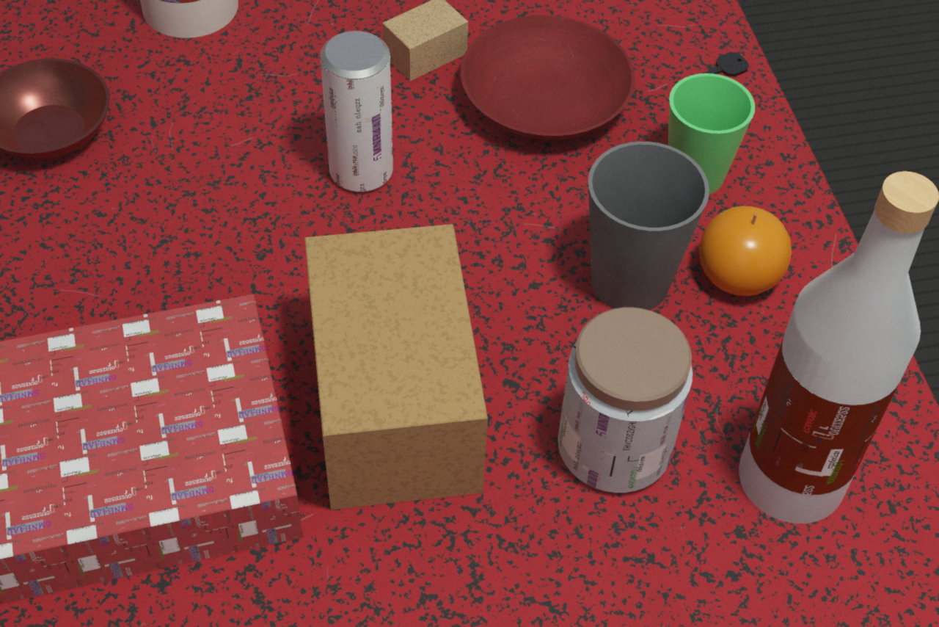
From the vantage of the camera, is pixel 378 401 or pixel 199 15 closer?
pixel 378 401

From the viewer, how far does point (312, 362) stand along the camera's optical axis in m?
1.029

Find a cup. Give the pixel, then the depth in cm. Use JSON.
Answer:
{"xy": [712, 113], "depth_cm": 113.4}

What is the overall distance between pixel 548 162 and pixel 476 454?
1.092ft

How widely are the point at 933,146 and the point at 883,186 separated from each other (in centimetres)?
182.2

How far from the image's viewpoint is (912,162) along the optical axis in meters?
2.419

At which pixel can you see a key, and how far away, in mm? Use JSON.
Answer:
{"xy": [730, 64], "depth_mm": 1235}

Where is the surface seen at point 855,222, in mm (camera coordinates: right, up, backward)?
(658, 156, -2330)

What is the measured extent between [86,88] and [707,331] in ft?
1.853

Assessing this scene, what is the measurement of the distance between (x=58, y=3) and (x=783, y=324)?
721 mm

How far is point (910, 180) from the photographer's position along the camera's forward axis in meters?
0.745

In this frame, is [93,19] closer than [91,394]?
No

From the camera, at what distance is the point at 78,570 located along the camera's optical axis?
0.895 m

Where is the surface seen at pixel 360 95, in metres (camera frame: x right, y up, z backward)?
(-0.083, 0.166, -1.043)

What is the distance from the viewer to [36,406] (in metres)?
0.928

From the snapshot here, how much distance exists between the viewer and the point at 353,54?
1039 mm

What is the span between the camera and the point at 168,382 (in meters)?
0.943

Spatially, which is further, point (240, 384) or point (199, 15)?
point (199, 15)

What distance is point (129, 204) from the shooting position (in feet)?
3.673
